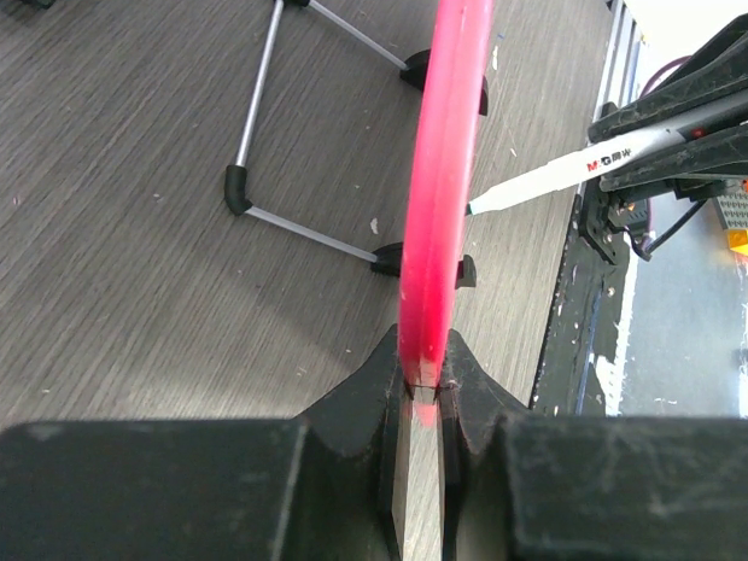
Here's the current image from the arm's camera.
[INFO] the marker at (624, 150) from gripper fingertips: 8.8cm
